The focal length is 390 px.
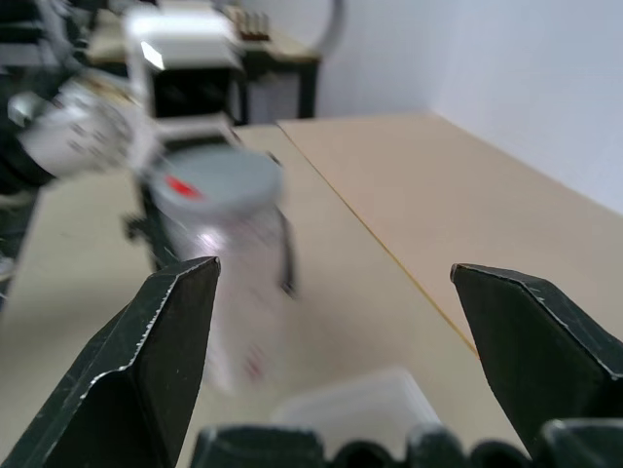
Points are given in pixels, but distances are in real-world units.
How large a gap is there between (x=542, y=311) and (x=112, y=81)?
0.27m

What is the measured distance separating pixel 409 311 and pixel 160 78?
0.998 feet

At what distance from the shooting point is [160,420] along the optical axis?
0.07m

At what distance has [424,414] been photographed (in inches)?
10.83

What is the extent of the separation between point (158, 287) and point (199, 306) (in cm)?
1.5

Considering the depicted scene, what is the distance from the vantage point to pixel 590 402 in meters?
0.06

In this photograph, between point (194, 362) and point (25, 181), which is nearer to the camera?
point (194, 362)

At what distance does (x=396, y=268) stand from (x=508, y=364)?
359 mm

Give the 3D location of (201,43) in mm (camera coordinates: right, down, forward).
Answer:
(-47, -85, 170)

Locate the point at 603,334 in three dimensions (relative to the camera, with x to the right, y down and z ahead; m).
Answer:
(0.049, 0.017, 0.063)

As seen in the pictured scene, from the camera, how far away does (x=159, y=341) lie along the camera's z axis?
65 millimetres

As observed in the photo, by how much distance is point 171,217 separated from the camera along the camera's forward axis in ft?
0.48

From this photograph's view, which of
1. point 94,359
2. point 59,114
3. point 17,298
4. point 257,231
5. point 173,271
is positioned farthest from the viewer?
point 17,298

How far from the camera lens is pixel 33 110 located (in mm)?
240

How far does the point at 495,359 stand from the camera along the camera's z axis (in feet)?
0.28

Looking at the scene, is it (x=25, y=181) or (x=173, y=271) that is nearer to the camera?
(x=173, y=271)

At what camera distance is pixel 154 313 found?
67 mm

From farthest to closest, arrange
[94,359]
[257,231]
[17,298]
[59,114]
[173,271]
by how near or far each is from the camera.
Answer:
[17,298], [59,114], [257,231], [173,271], [94,359]

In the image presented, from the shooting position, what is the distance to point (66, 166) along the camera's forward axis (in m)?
0.26

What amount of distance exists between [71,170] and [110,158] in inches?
1.09

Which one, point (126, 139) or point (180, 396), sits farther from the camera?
point (126, 139)

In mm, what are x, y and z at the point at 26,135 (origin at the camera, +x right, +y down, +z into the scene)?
(-178, -63, 242)

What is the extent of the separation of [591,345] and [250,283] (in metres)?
0.12
